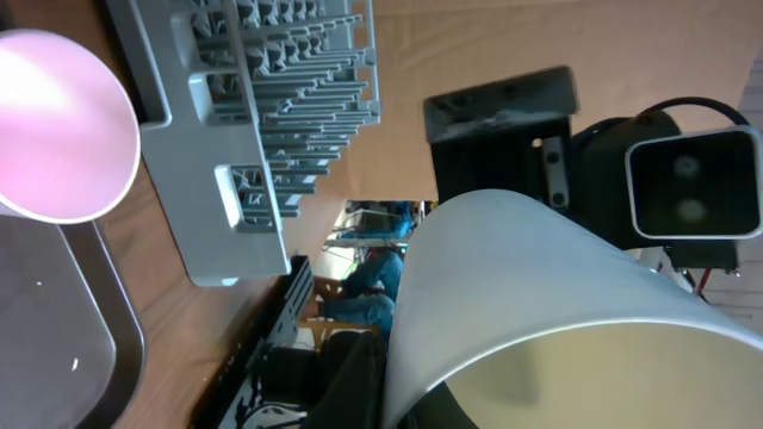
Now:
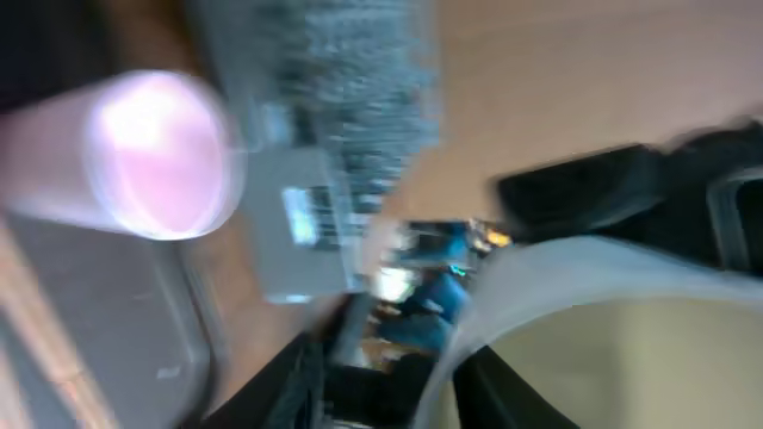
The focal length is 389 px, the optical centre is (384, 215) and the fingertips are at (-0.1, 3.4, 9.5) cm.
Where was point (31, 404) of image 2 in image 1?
out of view
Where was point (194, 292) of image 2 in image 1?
[115, 274]
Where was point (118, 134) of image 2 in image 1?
out of view
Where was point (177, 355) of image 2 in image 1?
[94, 344]
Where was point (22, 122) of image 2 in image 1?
out of view
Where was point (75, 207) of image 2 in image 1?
out of view
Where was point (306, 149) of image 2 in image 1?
[233, 125]
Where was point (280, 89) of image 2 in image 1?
[201, 57]
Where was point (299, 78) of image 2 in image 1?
[227, 47]
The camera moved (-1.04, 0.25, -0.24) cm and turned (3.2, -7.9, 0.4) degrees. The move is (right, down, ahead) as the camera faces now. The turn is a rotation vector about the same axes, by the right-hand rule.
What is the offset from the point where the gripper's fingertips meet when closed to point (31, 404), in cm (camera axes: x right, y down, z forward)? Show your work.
Match in image 1: out of view, so can't triangulate
Depth: about 19.7 cm
Right of the camera: about -18.1 cm
Down from the camera: about 9.7 cm
Offset = (right, down, depth) - fingertips = (-18.1, 9.7, 19.7) - (-0.1, 3.4, 9.5) = (-18.0, 6.3, 10.2) cm
Is that point where the fingertips would close? no
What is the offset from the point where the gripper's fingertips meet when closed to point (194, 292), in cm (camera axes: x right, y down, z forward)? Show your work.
Match in image 1: (115, 274)
Lens distortion: small, but the point shifts too little to triangulate reliably
Depth: about 29.8 cm
Right of the camera: about -14.7 cm
Down from the camera: about 6.0 cm
Offset = (right, down, depth) - fingertips = (-14.7, 6.0, 29.8) - (-0.1, 3.4, 9.5) = (-14.6, 2.6, 20.3) cm
Is that point where the fingertips would close? no
